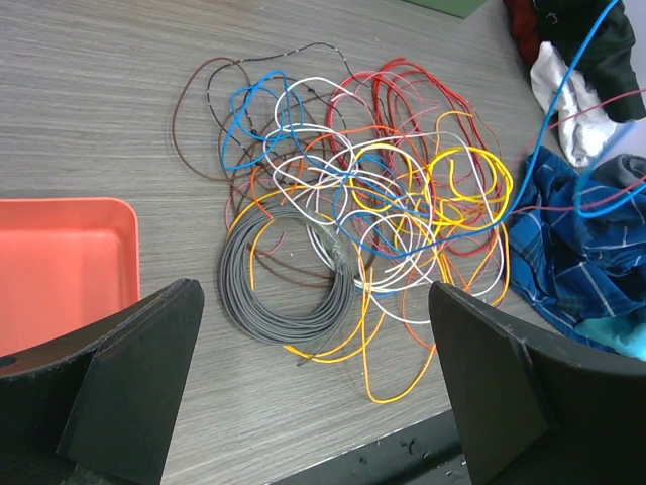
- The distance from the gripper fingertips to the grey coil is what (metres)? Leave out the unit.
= 0.173
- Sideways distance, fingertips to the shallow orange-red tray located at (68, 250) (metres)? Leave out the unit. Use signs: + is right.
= -0.168
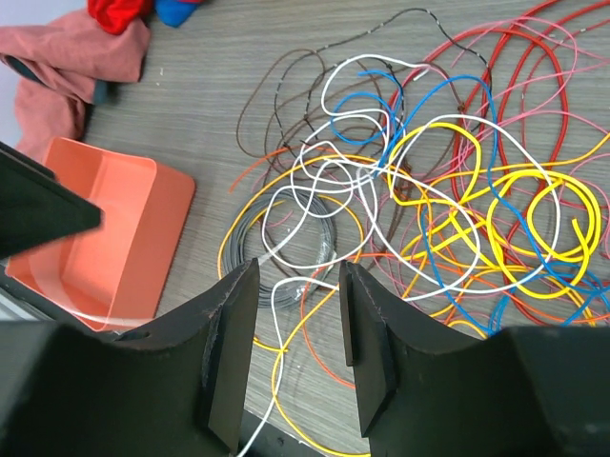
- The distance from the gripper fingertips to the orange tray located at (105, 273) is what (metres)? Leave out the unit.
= 0.408
